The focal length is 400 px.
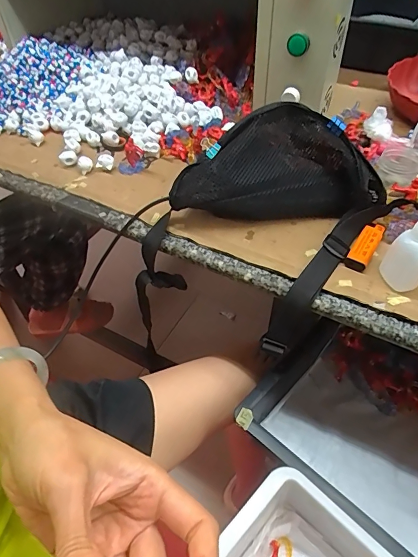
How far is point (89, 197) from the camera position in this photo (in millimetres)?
574

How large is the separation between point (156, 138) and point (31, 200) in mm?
332

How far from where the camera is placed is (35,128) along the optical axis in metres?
0.699

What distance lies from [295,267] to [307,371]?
10.00 inches

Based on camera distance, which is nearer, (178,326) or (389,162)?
(389,162)

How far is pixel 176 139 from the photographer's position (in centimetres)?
63.9

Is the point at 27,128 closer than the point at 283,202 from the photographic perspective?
No

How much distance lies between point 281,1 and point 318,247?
0.357 metres

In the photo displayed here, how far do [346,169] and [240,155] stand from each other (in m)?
0.129

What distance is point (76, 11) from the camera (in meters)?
1.111

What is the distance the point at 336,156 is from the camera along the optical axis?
47.1 cm

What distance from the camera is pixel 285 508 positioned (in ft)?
1.625

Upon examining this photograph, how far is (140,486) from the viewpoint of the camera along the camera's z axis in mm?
214

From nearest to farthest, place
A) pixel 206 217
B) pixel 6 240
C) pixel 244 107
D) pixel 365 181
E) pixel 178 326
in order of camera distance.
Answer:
pixel 365 181 < pixel 206 217 < pixel 244 107 < pixel 6 240 < pixel 178 326

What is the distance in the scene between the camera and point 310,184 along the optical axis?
0.490 metres

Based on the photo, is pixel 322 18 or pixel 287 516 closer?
pixel 287 516

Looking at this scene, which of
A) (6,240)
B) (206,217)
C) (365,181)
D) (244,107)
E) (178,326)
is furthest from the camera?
(178,326)

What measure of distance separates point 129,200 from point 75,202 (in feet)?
0.269

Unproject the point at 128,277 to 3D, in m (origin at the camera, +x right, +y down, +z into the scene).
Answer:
(-0.242, -0.004, 1.200)

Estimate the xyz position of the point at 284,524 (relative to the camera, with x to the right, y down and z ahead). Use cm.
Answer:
(9.2, 30.2, 48.8)

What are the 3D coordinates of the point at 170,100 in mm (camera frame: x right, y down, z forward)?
(-63, -296, 661)

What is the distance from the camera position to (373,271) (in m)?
0.446

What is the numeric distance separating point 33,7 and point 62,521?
1399mm
